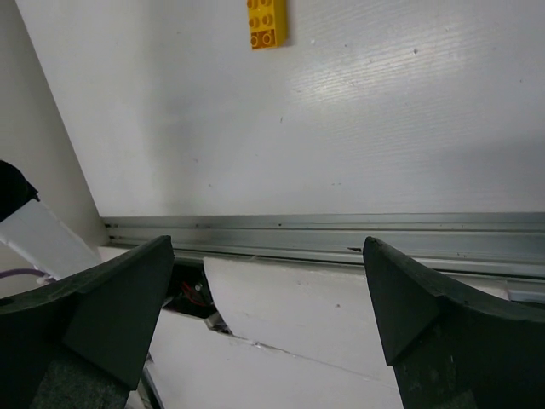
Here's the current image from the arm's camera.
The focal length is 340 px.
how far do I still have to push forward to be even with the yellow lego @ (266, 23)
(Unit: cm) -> 24.3 cm
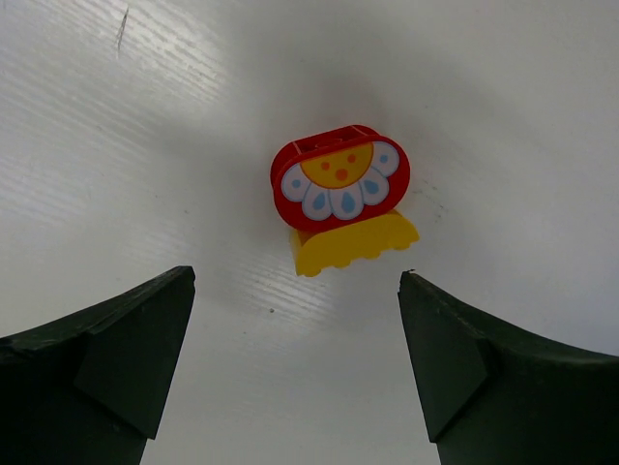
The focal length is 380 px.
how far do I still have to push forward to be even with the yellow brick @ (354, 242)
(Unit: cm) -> 3.2 cm
